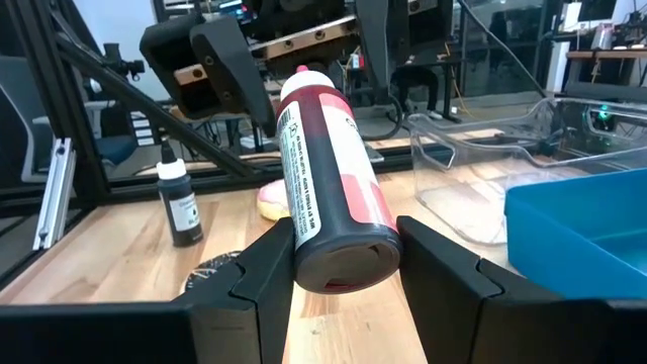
Question: Which one is closer up, point (x=276, y=76) or point (x=220, y=65)?
Answer: point (x=220, y=65)

Question: Which one is closer up, point (x=548, y=50) or point (x=122, y=24)?
Answer: point (x=122, y=24)

Question: Which one is closer up, point (x=477, y=337) or point (x=414, y=164)?
Answer: point (x=477, y=337)

Question: At what distance from the camera does point (x=112, y=180) appear, in millimeters?
Answer: 517

Question: Estimate how far point (x=276, y=76) lies from point (x=122, y=24) in the physical scene. Give it in millimeters.
Answer: 3617

Question: dist point (x=220, y=65) to point (x=548, y=50), in millimeters?
Answer: 5136

